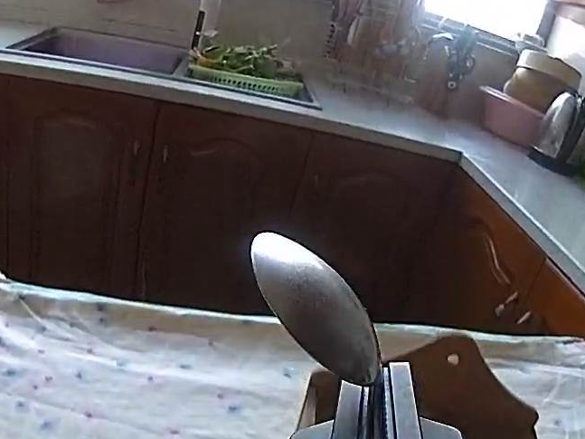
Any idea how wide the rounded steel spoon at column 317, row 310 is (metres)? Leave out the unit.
0.014

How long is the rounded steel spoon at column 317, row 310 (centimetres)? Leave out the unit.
3.5

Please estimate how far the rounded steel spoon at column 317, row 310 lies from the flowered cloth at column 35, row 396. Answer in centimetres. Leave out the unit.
39.8

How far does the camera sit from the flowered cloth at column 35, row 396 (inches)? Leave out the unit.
14.9

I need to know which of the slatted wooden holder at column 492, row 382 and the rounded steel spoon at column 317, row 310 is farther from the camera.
slatted wooden holder

